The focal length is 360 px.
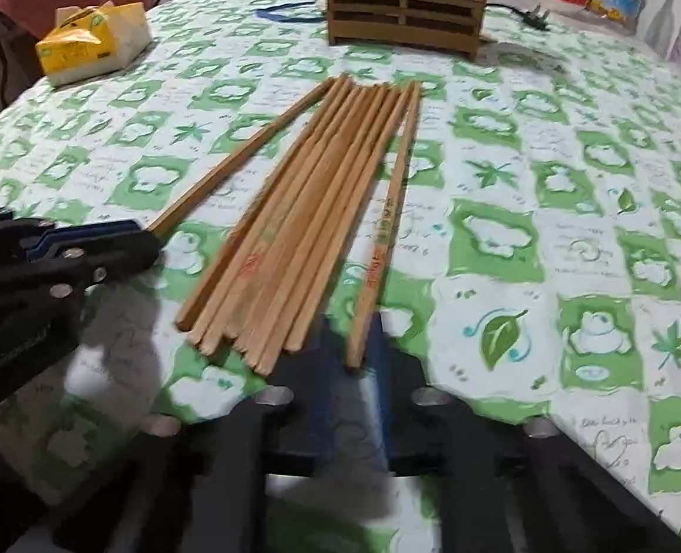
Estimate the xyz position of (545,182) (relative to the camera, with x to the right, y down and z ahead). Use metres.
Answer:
(0.113, -0.050, 0.172)

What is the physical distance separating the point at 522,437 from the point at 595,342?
82 millimetres

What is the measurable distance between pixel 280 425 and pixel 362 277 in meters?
0.077

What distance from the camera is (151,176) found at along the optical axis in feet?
0.603

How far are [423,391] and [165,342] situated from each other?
0.097 m

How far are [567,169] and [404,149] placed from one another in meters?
0.101

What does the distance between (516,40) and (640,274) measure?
0.317m

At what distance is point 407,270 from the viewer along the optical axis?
14.5 cm

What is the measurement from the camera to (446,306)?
5.30 inches

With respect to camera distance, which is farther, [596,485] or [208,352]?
[208,352]

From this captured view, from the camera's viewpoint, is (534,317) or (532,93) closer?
(534,317)

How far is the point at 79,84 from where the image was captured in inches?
11.09

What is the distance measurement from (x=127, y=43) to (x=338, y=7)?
23.5 centimetres

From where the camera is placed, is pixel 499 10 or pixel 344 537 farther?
pixel 499 10

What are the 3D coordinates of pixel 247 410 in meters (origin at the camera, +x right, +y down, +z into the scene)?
(-0.021, 0.031, 0.076)

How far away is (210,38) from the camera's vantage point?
1.017 ft

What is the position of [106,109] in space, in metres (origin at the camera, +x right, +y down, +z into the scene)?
(-0.202, -0.134, 0.237)

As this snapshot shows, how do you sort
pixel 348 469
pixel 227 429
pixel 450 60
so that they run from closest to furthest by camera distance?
pixel 227 429, pixel 348 469, pixel 450 60

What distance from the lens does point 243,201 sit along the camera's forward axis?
16.9cm

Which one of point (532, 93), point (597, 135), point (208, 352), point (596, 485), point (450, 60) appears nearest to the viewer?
point (596, 485)

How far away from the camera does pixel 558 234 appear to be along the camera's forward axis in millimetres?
151

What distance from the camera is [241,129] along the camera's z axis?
206 millimetres

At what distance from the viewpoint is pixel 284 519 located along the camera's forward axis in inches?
3.64
